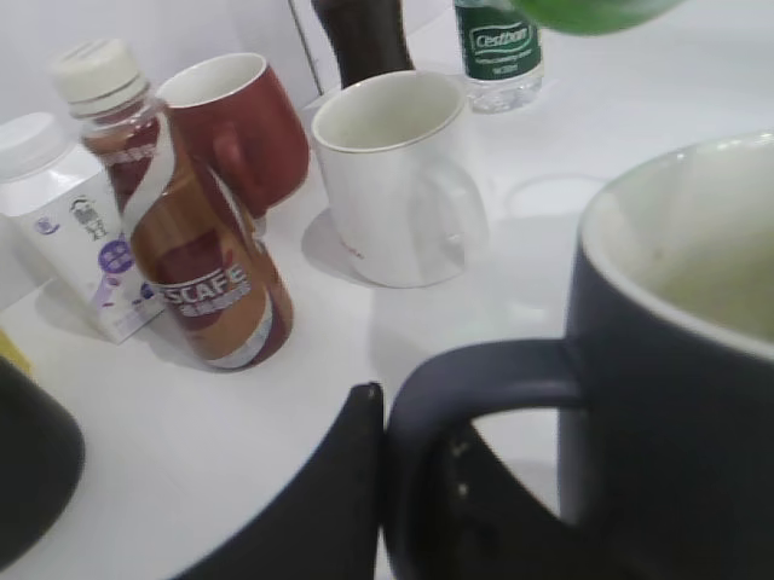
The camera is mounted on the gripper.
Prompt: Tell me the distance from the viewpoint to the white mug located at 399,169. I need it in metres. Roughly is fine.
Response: 0.28 m from the camera.

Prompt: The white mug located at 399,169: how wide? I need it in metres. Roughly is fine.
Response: Somewhere near 0.07 m.

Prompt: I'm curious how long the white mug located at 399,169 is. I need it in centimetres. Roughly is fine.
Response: It's about 12 cm long.

